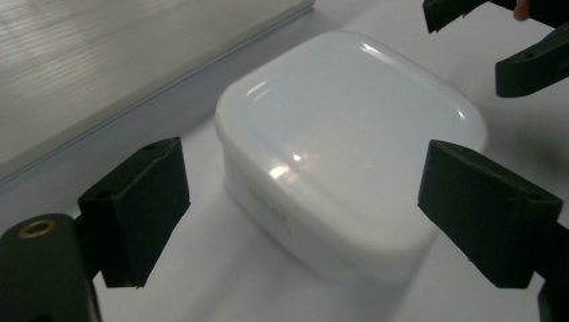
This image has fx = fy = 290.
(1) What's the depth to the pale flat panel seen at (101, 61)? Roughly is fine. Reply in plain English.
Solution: It's about 8 inches away.
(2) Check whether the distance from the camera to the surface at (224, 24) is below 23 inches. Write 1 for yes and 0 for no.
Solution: 1
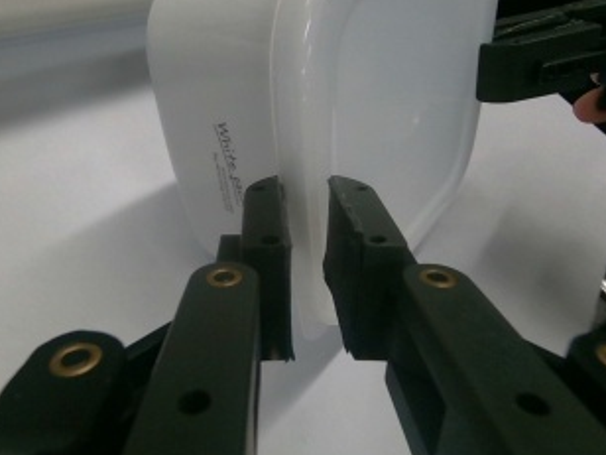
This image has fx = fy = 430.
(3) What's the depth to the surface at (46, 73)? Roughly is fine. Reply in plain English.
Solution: It's about 7 inches away.
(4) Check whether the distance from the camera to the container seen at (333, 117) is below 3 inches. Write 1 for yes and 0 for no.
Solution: 0
